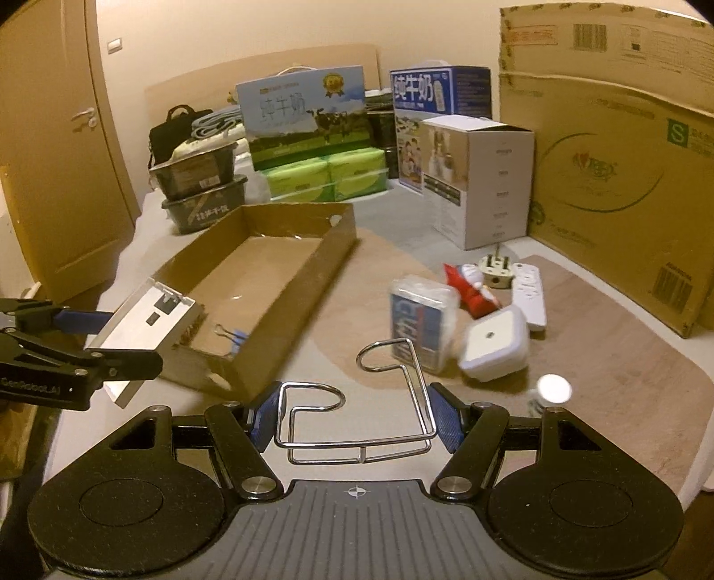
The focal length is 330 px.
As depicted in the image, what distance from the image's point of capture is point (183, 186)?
0.615 metres

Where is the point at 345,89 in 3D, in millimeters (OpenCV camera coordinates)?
(-23, -469, 605)

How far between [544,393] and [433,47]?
5.355 ft

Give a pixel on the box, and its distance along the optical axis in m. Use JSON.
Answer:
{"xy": [267, 276], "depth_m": 0.469}

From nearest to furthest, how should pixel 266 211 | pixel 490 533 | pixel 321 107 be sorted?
pixel 490 533
pixel 266 211
pixel 321 107

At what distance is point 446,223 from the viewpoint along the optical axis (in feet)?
1.638

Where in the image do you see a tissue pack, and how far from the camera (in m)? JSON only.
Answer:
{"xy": [422, 321], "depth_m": 0.272}

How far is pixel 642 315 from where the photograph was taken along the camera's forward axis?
31.6cm

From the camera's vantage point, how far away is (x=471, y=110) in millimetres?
483

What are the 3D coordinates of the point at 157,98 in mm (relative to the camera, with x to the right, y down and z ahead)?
(-1009, -1065, 1216)

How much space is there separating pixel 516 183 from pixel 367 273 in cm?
26.7

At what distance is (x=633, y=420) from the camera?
21.6cm

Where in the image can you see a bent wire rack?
[362, 445]

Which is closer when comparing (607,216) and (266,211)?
(607,216)

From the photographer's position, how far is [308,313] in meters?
0.384

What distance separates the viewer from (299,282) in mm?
355

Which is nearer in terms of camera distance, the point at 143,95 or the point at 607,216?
the point at 607,216

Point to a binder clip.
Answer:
(231, 334)

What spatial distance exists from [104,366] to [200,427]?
0.109 meters

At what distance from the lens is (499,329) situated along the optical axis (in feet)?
0.909

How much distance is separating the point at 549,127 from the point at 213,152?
624mm
